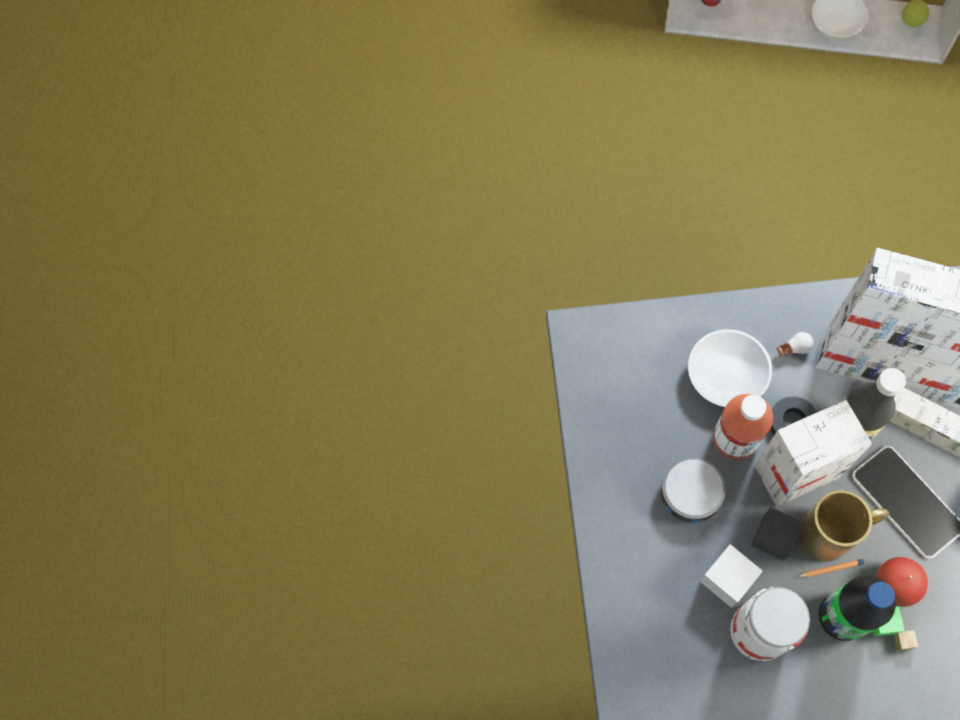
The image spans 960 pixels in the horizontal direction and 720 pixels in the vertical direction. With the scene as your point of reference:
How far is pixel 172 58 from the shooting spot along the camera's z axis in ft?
9.338

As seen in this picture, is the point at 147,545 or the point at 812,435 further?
the point at 147,545

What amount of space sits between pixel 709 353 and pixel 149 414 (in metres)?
1.379

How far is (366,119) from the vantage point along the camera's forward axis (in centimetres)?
275.7

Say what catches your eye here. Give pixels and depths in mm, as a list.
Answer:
- can [692, 490]: 1551 mm
- bottle [857, 608]: 1379 mm

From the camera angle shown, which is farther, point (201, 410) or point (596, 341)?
point (201, 410)

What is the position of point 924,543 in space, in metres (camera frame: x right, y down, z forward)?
(0.597, 0.247, 1.537)

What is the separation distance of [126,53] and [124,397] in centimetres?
91.3

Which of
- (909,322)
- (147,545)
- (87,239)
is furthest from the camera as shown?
(87,239)

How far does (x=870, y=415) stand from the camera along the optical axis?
4.758 feet

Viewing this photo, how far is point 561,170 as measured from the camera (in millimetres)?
2682

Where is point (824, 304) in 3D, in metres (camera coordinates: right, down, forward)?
(0.504, -0.081, 1.673)

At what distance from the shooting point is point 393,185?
2.690 metres

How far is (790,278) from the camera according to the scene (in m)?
2.557

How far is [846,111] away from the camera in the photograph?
2699mm

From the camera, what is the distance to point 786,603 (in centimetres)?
138.7

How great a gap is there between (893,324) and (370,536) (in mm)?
1287

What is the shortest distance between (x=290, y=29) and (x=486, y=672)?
1633mm
